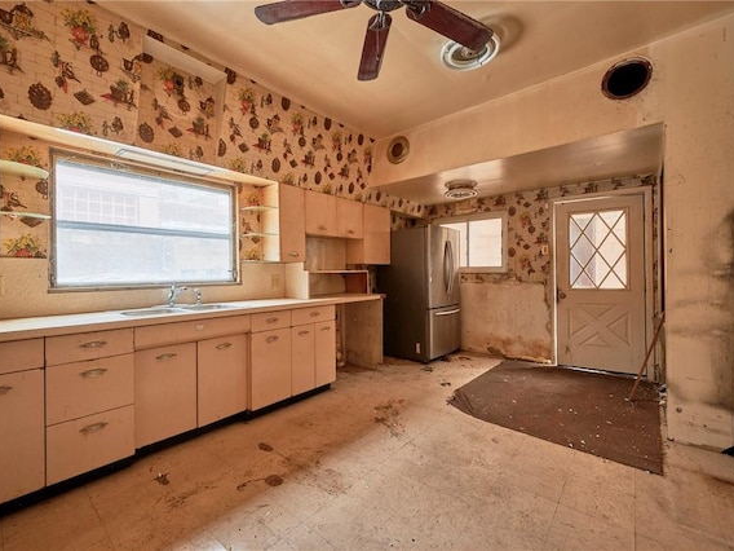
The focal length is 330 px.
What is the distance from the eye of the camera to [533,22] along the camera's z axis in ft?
7.10

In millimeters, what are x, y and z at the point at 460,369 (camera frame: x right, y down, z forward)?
(1130, 1128, 3964)

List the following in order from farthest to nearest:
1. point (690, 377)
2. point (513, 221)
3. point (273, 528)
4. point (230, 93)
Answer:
point (513, 221)
point (230, 93)
point (690, 377)
point (273, 528)

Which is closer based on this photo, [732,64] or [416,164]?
[732,64]

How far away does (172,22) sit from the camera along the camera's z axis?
7.22 feet

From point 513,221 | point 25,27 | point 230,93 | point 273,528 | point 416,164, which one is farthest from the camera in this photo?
point 513,221

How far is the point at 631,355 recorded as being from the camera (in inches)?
143

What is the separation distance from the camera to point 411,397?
10.1 feet

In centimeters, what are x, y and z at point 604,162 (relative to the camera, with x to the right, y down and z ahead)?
(231, -110, 319)

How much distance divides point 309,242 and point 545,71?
9.06 ft

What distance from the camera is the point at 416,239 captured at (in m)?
4.20

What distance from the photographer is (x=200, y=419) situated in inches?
91.4

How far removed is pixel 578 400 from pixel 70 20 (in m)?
4.64

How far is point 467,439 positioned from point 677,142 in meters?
2.50

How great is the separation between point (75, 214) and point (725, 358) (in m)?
4.43

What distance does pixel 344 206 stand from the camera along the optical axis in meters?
3.81

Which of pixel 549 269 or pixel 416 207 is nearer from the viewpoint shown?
pixel 549 269

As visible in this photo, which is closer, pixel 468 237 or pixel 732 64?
pixel 732 64

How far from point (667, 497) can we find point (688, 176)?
1.98m

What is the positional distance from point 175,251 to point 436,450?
8.43 feet

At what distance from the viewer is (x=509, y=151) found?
2.97 m

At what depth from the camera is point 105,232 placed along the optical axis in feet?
7.89

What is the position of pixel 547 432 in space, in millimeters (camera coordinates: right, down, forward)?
(1314, 1144, 2395)
